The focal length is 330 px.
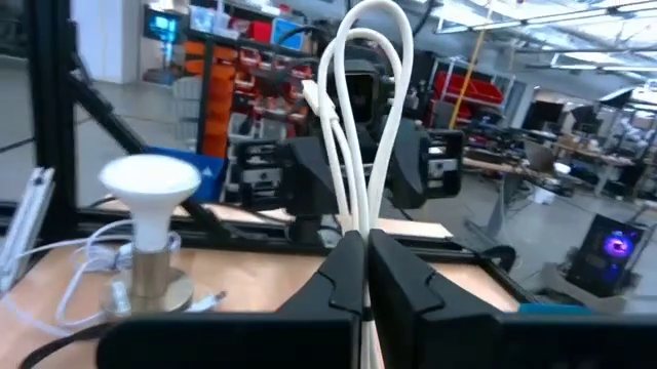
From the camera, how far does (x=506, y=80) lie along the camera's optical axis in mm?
4619

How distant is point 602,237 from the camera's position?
213.3 cm

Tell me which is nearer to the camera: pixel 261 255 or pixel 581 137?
pixel 261 255

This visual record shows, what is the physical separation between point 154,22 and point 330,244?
4.79 meters

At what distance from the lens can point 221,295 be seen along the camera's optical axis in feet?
1.37

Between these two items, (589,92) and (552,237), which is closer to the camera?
(552,237)

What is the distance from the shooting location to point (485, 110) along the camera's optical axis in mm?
4050

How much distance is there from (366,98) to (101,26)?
201.42 inches

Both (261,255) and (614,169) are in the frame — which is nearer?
(261,255)

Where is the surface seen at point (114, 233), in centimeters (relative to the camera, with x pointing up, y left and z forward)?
(-7.0, 32.1, 49.0)

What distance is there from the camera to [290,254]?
568 millimetres

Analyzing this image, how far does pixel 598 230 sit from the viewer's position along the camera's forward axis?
2.15m

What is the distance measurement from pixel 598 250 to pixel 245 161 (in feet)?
8.73

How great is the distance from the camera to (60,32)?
0.40m

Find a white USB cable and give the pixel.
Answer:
[366,92]

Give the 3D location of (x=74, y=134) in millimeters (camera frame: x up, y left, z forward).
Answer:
(68, 343, 440)

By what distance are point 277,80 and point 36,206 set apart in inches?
79.56

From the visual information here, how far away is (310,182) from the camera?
23.1cm
